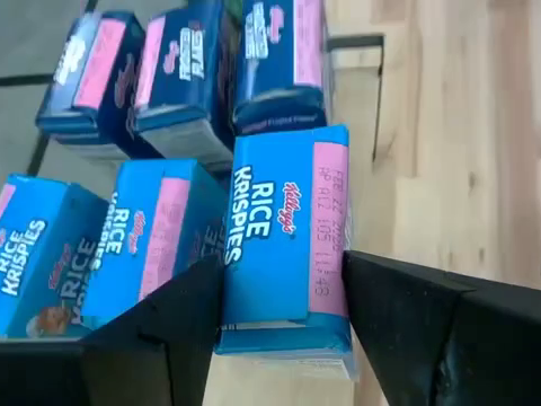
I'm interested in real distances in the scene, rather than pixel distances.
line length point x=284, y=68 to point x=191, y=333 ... 11.5 centimetres
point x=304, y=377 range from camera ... 35.9 centimetres
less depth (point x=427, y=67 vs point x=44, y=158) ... point x=427, y=67
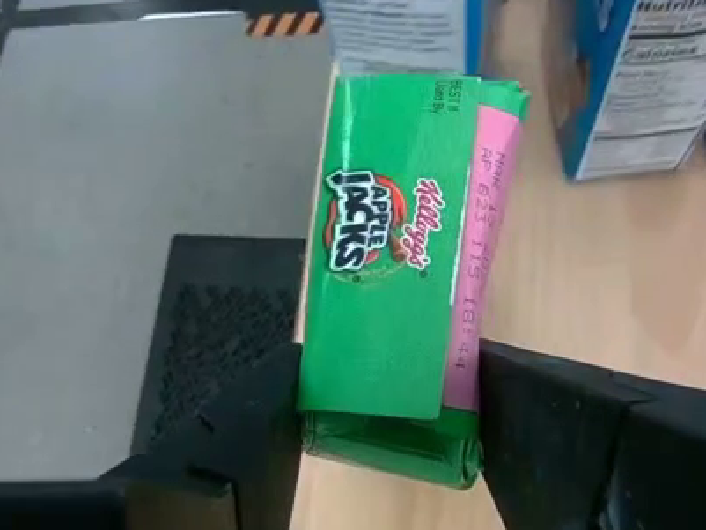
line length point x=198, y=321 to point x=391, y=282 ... 122.6 centimetres
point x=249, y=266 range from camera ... 127.6 centimetres
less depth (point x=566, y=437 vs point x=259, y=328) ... point x=566, y=437
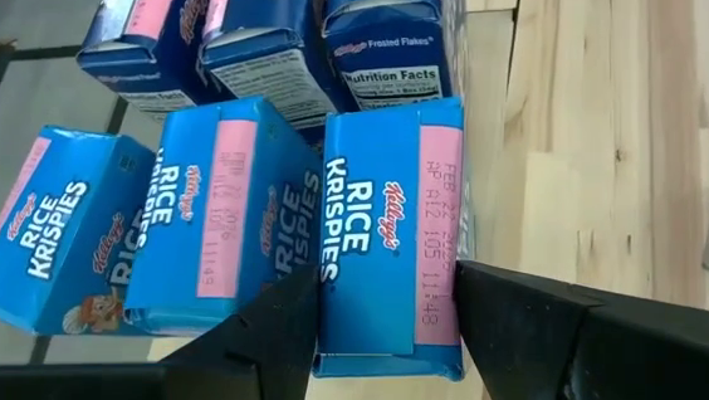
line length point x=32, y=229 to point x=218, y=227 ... 7.9 centimetres
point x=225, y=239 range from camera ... 10.4 centimetres
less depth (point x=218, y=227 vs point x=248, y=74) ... point x=218, y=227
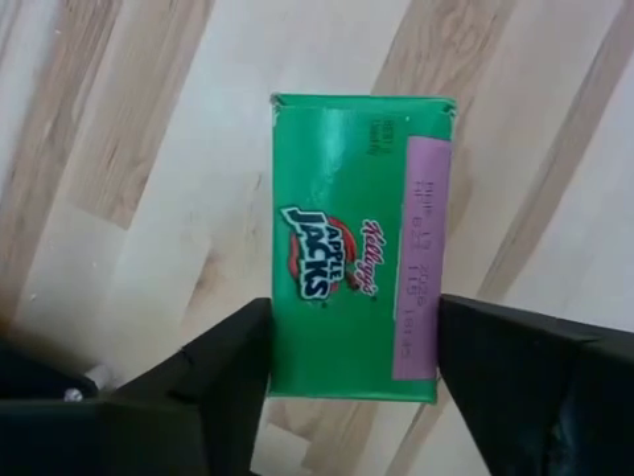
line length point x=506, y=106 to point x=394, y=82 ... 5.8 centimetres
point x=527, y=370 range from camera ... 6.6 centimetres
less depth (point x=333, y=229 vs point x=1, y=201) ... point x=333, y=229
